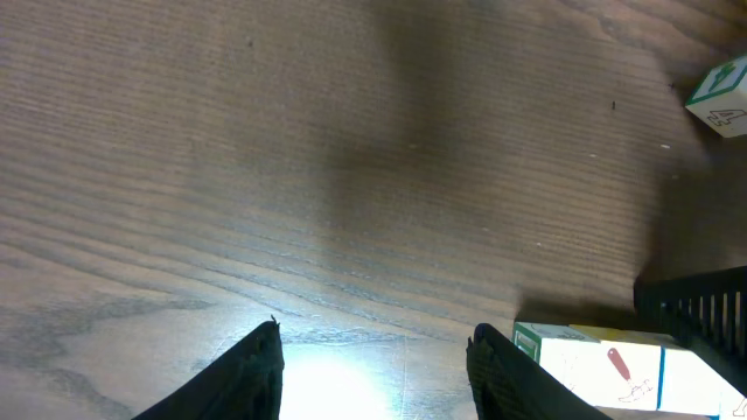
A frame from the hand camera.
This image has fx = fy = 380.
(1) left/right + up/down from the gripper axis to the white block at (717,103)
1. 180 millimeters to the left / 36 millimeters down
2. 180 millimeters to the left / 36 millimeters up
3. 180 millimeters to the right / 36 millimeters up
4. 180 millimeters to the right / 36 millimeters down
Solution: 3
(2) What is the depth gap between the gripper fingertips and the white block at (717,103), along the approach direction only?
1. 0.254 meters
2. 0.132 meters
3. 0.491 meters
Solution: 2
